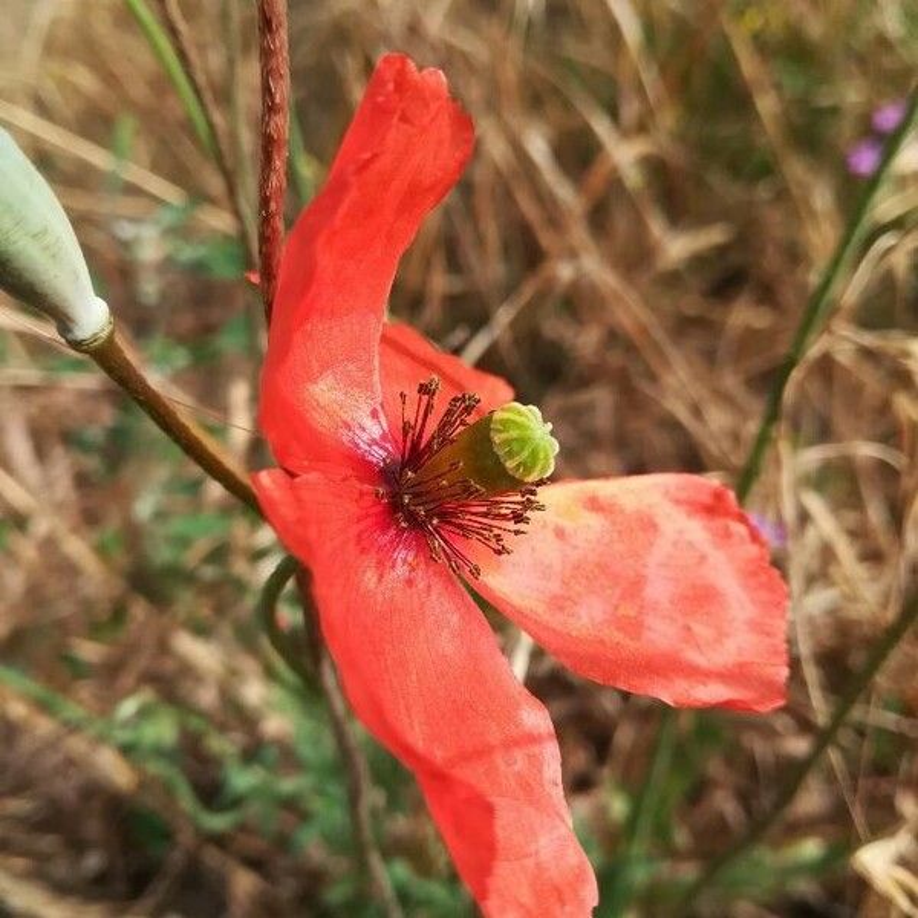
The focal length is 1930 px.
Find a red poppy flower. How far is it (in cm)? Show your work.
Pixel: (444, 527)
Edges: (328, 178), (591, 906)
Size in pixels = √((591 - 328)² + (906 - 178)²) = 774 px
Real size ≈ 5.7 cm
Distance = focal length · real size / size in pixels = 1930 · 5.7 / 774 = 14.2 cm
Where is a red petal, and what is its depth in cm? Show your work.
Pixel: (436, 696)
Edges: (305, 476), (571, 917)
Size in pixels = √((571 - 305)² + (917 - 476)²) = 515 px
Real size ≈ 3.6 cm
Distance = focal length · real size / size in pixels = 1930 · 3.6 / 515 = 13.5 cm
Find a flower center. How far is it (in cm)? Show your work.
Pixel: (467, 473)
Edges: (427, 543), (511, 403)
Size in pixels = √((511 - 427)² + (543 - 403)²) = 163 px
Real size ≈ 1.3 cm
Distance = focal length · real size / size in pixels = 1930 · 1.3 / 163 = 15.4 cm
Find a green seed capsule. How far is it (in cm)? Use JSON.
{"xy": [524, 441], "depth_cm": 14.1}
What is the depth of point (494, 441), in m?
0.14
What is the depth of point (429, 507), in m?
0.15
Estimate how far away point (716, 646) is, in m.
0.15
